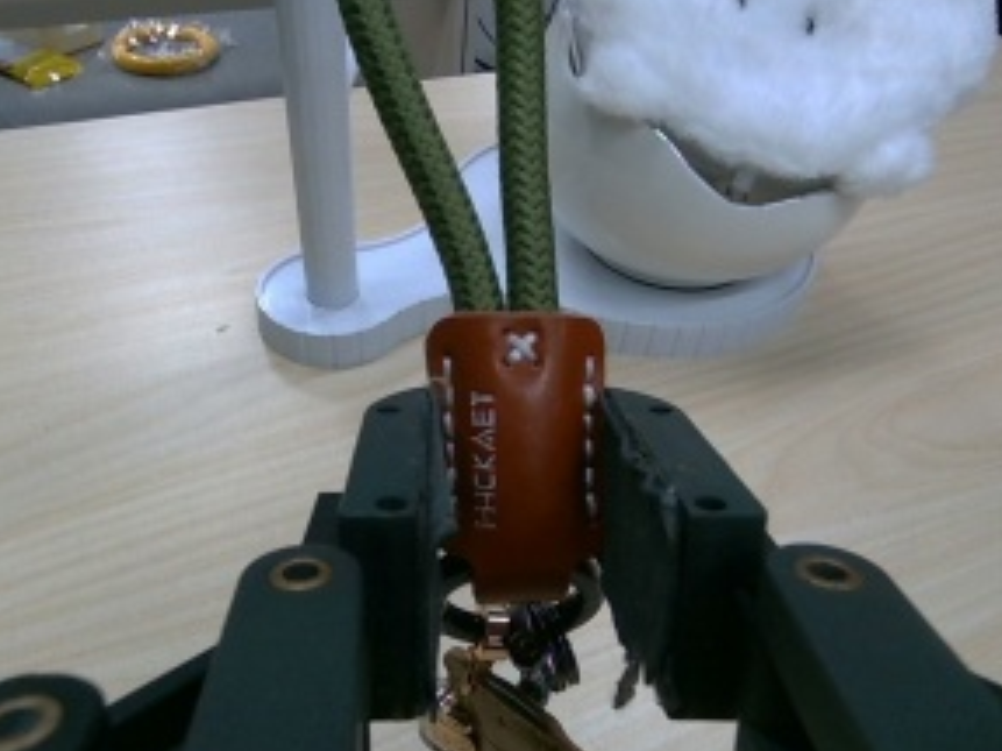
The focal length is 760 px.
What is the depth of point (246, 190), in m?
0.369
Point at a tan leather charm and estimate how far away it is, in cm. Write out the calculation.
Position in the image: (514, 361)
Edge pixels: (514, 312), (514, 599)
Size in pixels = 599 - 312 = 287 px
Physical size ≈ 3.6 cm
Distance = focal length × physical size / size in pixels = 760 × 3.6 / 287 = 9.5 cm
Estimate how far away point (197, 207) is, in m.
0.356
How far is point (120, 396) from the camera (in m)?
0.265
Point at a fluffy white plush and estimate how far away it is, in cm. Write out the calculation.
Position in the image: (804, 75)
Edge pixels: (581, 87), (975, 87)
Size in pixels = 975 - 581 = 394 px
Physical size ≈ 13.2 cm
Distance = focal length × physical size / size in pixels = 760 × 13.2 / 394 = 25.5 cm
